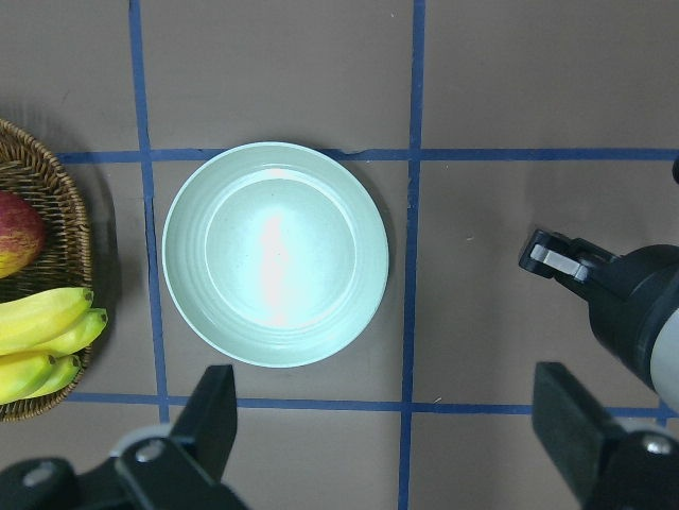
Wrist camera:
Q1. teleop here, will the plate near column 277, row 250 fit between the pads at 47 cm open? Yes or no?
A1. Yes.

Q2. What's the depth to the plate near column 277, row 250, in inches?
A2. It's about 17.4 in away.

